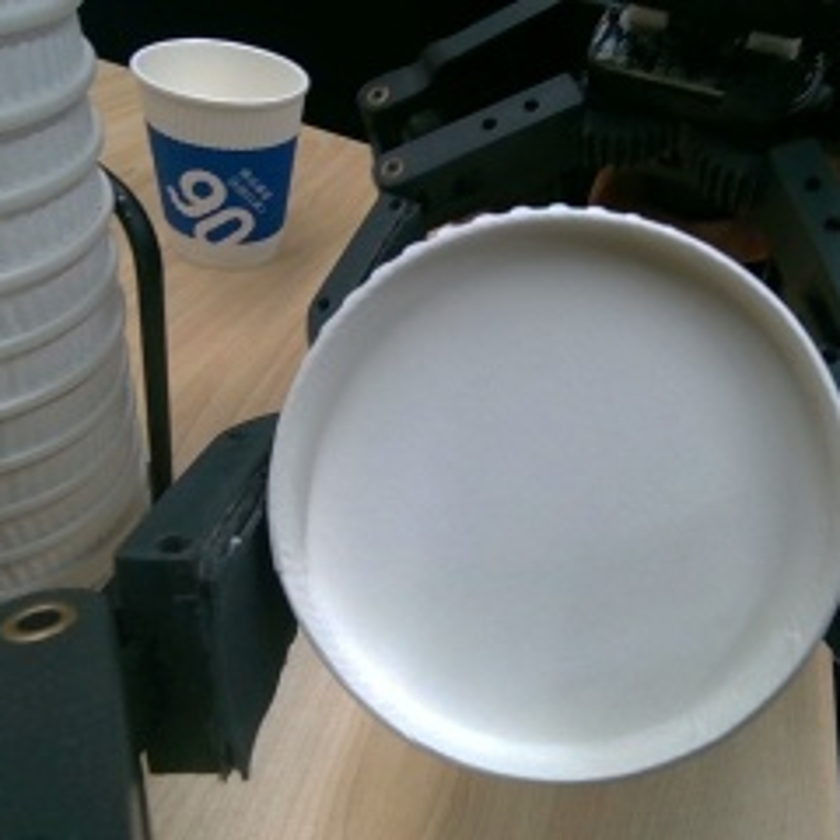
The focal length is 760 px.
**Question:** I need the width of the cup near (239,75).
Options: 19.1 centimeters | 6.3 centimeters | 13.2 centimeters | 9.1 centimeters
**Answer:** 6.3 centimeters

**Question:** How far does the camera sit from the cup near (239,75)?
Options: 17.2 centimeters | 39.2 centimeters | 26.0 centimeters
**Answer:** 39.2 centimeters

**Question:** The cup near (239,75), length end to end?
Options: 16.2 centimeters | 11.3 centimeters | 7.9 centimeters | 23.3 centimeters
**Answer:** 11.3 centimeters

